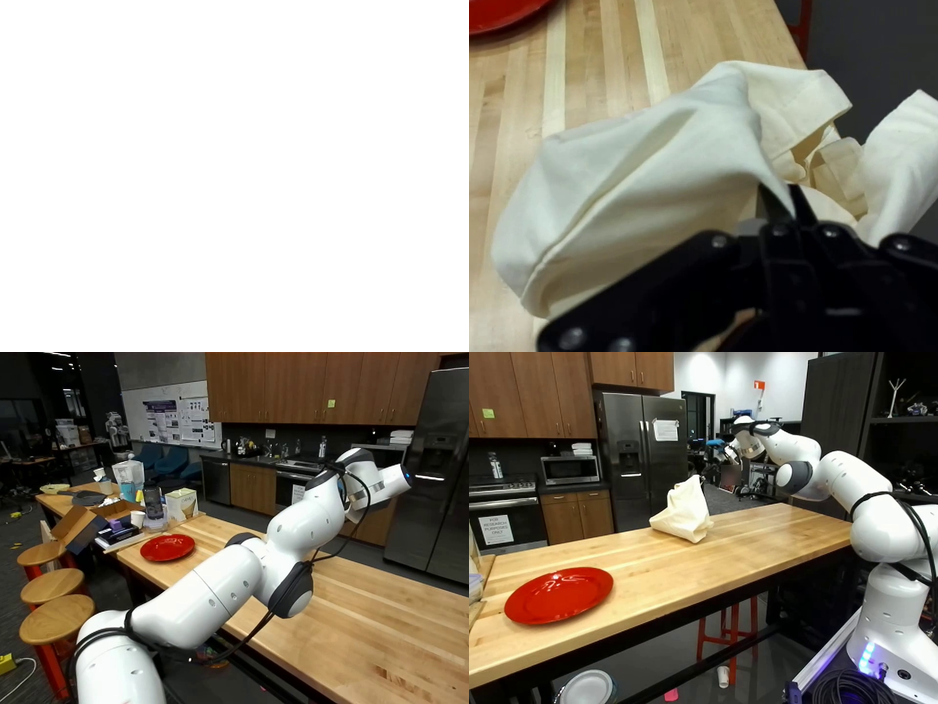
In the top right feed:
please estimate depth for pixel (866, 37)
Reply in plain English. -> It's about 1870 millimetres away.
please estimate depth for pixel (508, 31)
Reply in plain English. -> It's about 625 millimetres away.
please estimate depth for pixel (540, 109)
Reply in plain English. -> It's about 532 millimetres away.
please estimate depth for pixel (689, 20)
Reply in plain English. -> It's about 619 millimetres away.
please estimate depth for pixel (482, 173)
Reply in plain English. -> It's about 478 millimetres away.
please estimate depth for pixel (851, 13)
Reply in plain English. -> It's about 1968 millimetres away.
